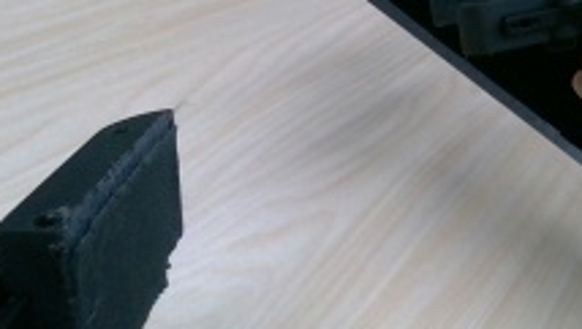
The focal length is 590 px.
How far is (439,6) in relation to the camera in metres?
0.33

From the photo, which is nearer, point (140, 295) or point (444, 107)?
point (140, 295)

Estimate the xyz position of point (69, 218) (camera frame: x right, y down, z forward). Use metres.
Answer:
(-0.024, 0.006, 0.068)

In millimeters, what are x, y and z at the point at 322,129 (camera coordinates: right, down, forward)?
(21, -24, 392)

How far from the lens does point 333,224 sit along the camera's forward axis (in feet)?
1.12

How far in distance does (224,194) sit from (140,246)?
249mm

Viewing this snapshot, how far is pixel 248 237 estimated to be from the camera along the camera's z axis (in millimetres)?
319

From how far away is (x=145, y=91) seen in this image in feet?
1.20

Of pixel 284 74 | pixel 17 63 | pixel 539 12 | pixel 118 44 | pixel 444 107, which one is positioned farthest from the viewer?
pixel 444 107

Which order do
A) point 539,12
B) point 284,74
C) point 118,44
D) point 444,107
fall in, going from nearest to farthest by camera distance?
point 539,12 → point 118,44 → point 284,74 → point 444,107

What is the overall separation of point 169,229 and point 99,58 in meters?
0.30

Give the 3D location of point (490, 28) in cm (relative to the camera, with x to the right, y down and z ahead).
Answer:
(9.1, -6.2, 25.8)

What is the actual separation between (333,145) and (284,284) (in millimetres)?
110

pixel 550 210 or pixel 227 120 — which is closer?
pixel 227 120

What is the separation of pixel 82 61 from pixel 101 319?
1.049 ft

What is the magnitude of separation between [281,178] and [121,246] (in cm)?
27.5

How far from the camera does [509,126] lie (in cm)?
46.1

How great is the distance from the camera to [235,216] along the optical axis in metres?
0.33

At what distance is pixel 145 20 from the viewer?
0.41 m

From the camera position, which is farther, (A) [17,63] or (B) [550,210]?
(B) [550,210]

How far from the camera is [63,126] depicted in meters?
0.33

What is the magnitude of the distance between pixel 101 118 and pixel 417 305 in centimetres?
20.3

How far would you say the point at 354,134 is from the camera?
1.304 ft
